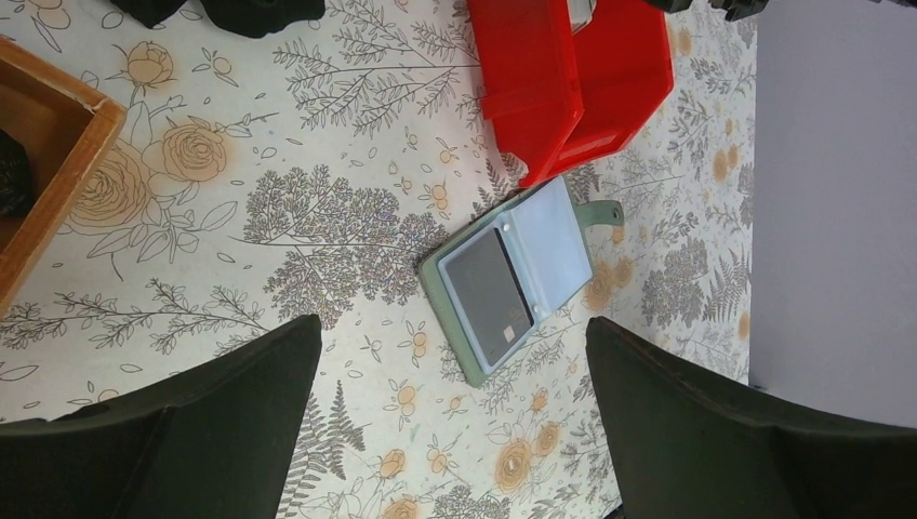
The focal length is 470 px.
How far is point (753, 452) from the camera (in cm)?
6.6
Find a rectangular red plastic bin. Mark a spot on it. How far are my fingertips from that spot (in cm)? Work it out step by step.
Where the fingertips would meet: at (454, 323), depth ≈ 14.9 cm
Rectangular red plastic bin: at (577, 87), depth ≈ 25.9 cm
Forward = object depth - fingertip depth = 25.9 - 14.9 = 11.0 cm
Right of the fingertips ≈ 6.8 cm
Down from the fingertips ≈ -11.8 cm
Straight-line distance = sqrt(forward^2 + right^2 + down^2) = sqrt(11.0^2 + 6.8^2 + (-11.8)^2) = 17.5 cm
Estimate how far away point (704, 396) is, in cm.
8.3
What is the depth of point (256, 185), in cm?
23.3
